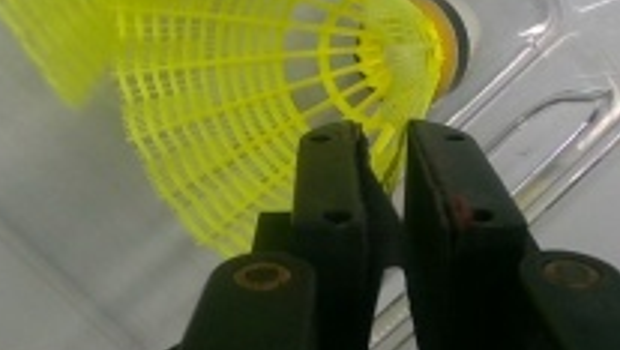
Operator: Is it the point at (49,309) or the point at (474,294) that's closer to the camera?
Robot: the point at (474,294)
Operator: Is it the point at (570,172) or the point at (157,49) that's closer to the camera?
Robot: the point at (157,49)
Operator: Is it the point at (615,180) or the point at (250,330) that's closer to the camera?
Robot: the point at (250,330)
Operator: What's the camera depth reading for the point at (525,109)? Report lengths in cm. Roughly is fine.
Robot: around 18 cm
Operator: The point at (570,172) to the point at (49,309), how far? Report lengths in cm. Roughly is fine.
Robot: around 15 cm
Operator: Measure the point at (615,180) to the point at (250,330), straight line. Report lengths in cm. Roughly is fine.
Robot: around 16 cm
Operator: How far is the point at (525,109) from the point at (474,294)? Report lengths in cm. Roughly is fine.
Robot: around 11 cm
